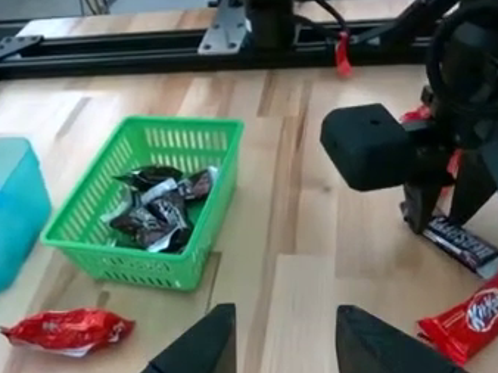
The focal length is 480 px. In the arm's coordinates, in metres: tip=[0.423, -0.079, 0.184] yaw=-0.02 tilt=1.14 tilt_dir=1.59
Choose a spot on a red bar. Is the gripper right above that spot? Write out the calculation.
Red bar: at (482, 310)
Going straight down, the gripper lands: below the picture
Offset right in the picture ≈ 0.124 m
Offset up in the picture ≈ 0.116 m
Picture right, in the arm's axes = (cos(yaw), sin(yaw)) = (cos(-0.02), sin(-0.02)) = (1.000, -0.020)
Picture up, in the arm's axes = (-sin(yaw), cos(yaw)) = (0.020, 1.000)
Move = offset right · picture right + offset up · picture up = 0.124 · (1.000, -0.020) + 0.116 · (0.020, 1.000) = (0.126, 0.114) m
Goal = tip + move = (0.423, -0.079) + (0.126, 0.114) = (0.549, 0.035) m
Distance to move = √(0.126² + 0.114²) = 0.170 m
Lined up (within 0.02 m)? 0.170 ≥ 0.02, so no
